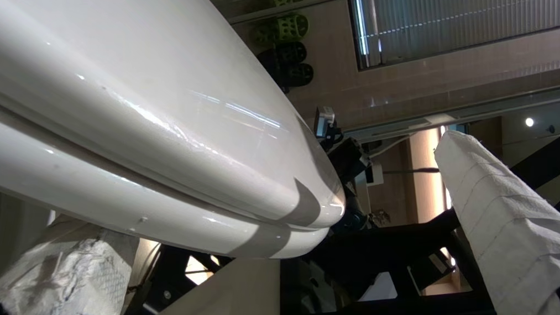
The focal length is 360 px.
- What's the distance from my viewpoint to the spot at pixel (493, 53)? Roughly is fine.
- 1.7 metres
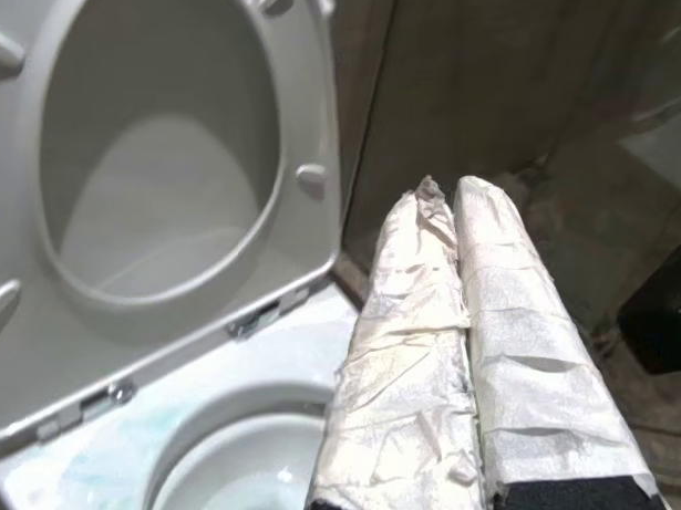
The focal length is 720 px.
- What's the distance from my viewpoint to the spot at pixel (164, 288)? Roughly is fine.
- 0.7 metres
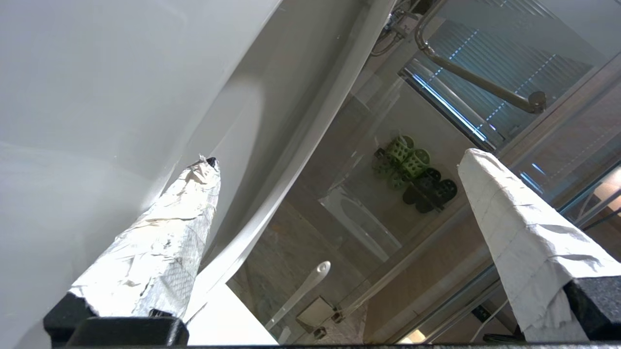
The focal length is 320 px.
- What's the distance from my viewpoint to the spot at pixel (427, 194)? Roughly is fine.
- 1.7 metres
